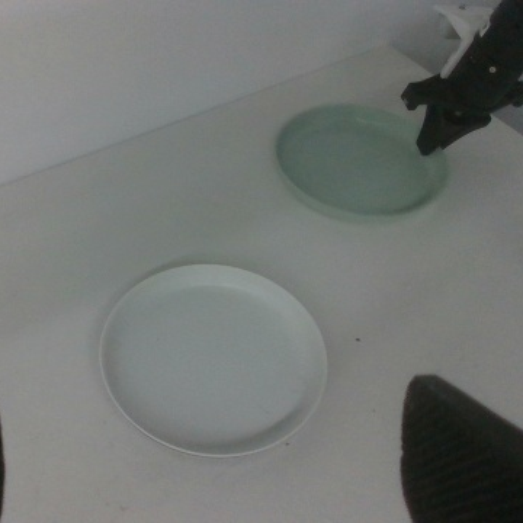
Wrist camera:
(1) What is the distance that the fingertips are from the central bowl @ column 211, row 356, in centimeters?
Solution: Roughly 44.5 cm
